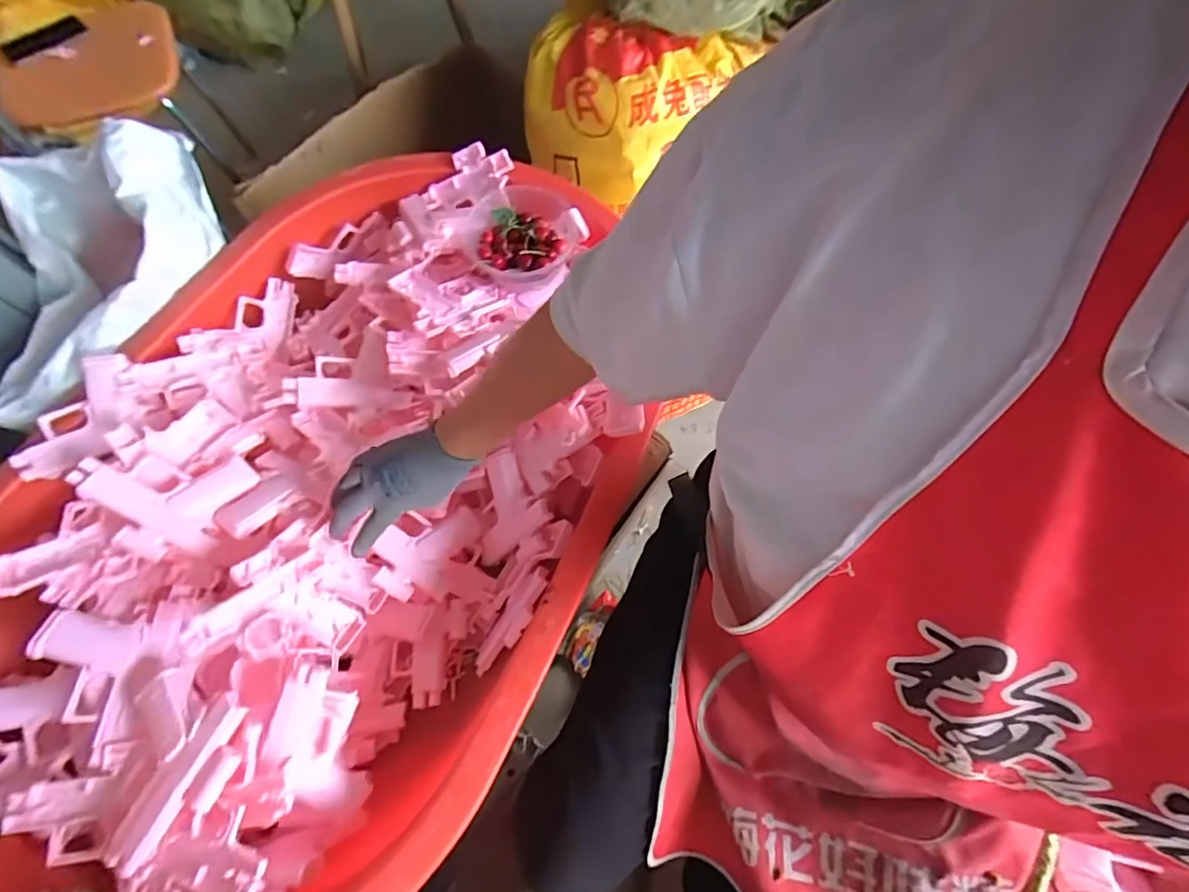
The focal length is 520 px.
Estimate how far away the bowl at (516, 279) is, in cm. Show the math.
Opposite edges: (472, 212), (561, 279)
Real size ≈ 14.9 cm
Size in pixels = √((561 − 472)² + (279 − 212)²) = 111 px
Distance = focal length × real size ÷ size in pixels = 520 × 14.9 ÷ 111 = 69.8 cm
